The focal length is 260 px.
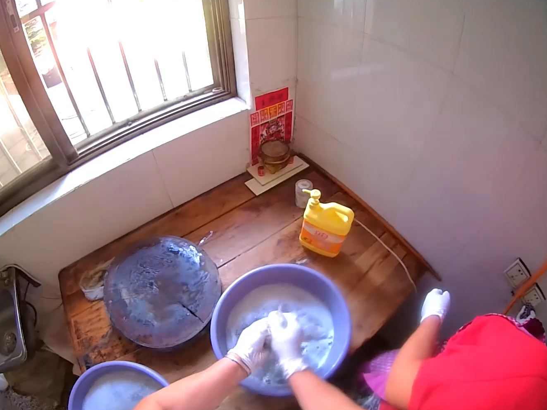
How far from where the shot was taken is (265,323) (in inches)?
20.74

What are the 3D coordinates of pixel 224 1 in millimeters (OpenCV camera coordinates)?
(-135, -701, 658)

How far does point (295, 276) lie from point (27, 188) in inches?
37.31

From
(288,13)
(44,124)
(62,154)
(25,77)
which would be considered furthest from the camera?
(288,13)

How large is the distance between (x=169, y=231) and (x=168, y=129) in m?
0.383

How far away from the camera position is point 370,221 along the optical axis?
948 millimetres

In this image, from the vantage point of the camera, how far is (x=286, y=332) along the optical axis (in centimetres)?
49.8

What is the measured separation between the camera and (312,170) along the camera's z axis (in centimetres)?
114.9

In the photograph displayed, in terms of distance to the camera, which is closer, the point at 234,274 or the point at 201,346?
the point at 201,346

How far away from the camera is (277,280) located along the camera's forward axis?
66.9 centimetres

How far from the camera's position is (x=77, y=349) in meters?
0.575

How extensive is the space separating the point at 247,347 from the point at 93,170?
717 mm

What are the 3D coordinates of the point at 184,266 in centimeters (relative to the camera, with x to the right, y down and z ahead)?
(-27.4, 19.3, 74.5)

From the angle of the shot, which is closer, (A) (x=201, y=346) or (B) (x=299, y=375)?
(B) (x=299, y=375)

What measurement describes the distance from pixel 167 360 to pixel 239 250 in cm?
44.1

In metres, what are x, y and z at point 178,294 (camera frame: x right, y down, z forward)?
(-0.275, 0.268, 0.686)

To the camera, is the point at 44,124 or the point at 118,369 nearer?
the point at 118,369

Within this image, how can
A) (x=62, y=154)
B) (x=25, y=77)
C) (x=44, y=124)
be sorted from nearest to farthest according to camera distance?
(x=25, y=77), (x=44, y=124), (x=62, y=154)

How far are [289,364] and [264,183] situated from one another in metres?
0.771

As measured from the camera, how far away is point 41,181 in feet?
1.990

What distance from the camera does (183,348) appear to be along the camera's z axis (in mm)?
625

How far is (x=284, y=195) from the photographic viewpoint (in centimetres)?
105.9

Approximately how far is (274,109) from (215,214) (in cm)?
49.2
